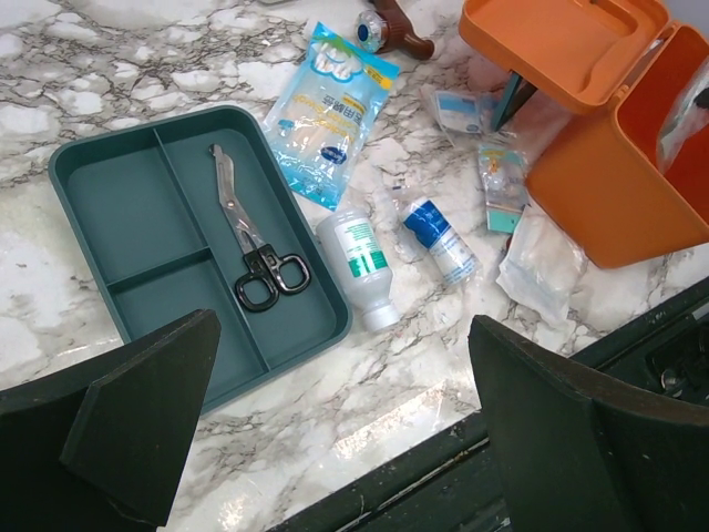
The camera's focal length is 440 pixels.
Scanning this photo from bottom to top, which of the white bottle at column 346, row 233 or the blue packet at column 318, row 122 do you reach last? the blue packet
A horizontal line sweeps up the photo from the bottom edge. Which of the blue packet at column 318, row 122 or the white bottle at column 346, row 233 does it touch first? the white bottle
